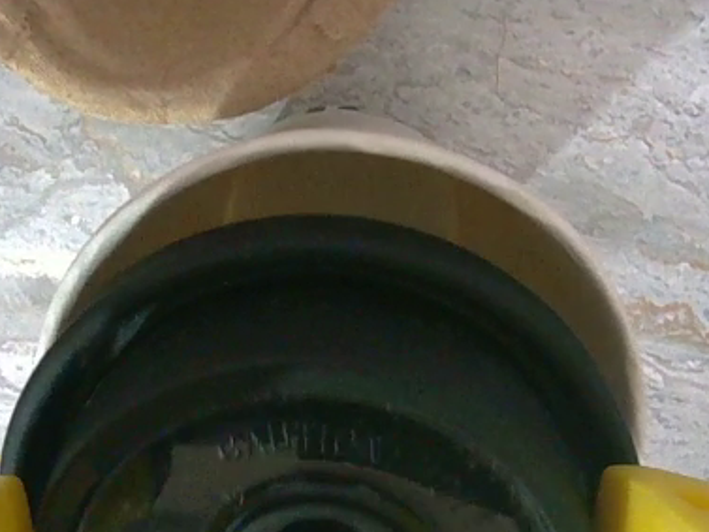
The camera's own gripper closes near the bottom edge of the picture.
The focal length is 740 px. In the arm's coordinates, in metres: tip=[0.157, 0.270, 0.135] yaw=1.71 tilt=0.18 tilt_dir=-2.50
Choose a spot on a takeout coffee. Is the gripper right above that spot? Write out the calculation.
Takeout coffee: at (322, 380)
Going straight down, the gripper lands at: (313, 508)
Gap right in the picture ≈ 0.002 m
Gap up in the picture ≈ 0.022 m
Picture right, in the arm's axes = (cos(yaw), sin(yaw)) = (cos(1.71), sin(1.71)) = (-0.139, 0.990)
Picture up, in the arm's axes = (-sin(yaw), cos(yaw)) = (-0.990, -0.139)
Move = gap right * picture right + gap up * picture up = 0.002 * (-0.139, 0.990) + 0.022 * (-0.990, -0.139) = (-0.022, -0.001) m
Target = tip + move = (0.157, 0.270) + (-0.022, -0.001) = (0.135, 0.269) m
Length of the move = sqrt((-0.022)^2 + (-0.001)^2) = 0.022 m
Lined up (within 0.02 m)? 0.022 >= 0.02, so no
